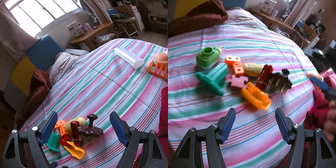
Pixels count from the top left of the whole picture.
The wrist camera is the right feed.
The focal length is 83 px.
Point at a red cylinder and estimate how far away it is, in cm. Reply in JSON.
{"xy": [265, 77], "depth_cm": 18.9}
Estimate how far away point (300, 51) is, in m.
0.486
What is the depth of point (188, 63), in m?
0.163
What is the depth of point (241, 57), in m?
0.243
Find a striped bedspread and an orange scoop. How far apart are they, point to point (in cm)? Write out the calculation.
Striped bedspread: pixel (257, 38), depth ≈ 33.4 cm
Orange scoop: pixel (255, 96), depth ≈ 18.1 cm
Difference in the image plane ≈ 24.8 cm
Depth difference = 33.4 - 18.1 = 15.3 cm
Total distance = sqrt(difference in the image plane^2 + depth difference^2) = sqrt(24.8^2 + 15.3^2) = 29.1 cm
